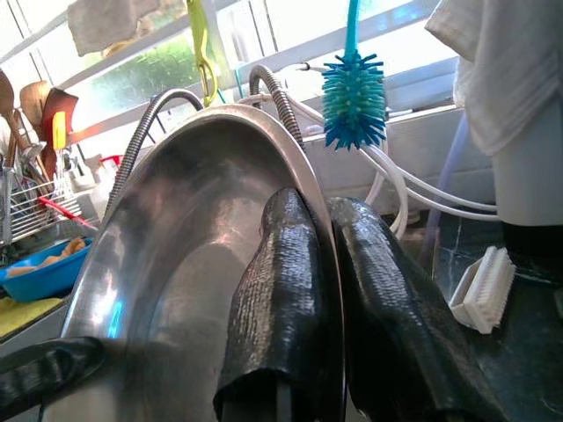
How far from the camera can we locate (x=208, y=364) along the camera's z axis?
0.162m

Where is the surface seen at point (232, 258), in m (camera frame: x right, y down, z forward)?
(-0.022, 0.025, 0.171)

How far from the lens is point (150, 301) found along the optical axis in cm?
21.3

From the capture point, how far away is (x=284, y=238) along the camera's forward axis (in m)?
0.069

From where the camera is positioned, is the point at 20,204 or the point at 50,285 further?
the point at 20,204

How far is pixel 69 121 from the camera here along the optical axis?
2.520ft

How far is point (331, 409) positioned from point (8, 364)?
0.638 feet

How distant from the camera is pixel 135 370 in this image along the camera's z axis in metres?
0.199

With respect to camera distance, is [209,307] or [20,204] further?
[20,204]

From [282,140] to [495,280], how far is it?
0.222 m

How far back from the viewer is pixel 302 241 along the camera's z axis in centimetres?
6.9

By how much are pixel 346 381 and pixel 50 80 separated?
0.942 meters

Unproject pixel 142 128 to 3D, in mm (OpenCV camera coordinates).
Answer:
(-162, -94, 419)

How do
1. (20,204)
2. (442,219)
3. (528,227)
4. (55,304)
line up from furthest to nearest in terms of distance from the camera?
(20,204)
(55,304)
(442,219)
(528,227)

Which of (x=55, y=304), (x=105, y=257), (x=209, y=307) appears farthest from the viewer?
(x=55, y=304)

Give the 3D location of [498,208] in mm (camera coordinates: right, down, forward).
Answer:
(198, 2, 311)

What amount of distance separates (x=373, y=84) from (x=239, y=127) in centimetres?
20.4

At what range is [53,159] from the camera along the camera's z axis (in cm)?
75.0

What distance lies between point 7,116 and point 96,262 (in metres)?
0.649

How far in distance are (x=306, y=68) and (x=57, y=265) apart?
49.9 centimetres

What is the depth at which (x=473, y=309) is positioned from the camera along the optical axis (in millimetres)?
234

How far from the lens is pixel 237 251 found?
6.66 inches

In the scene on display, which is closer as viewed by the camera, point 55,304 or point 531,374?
point 531,374
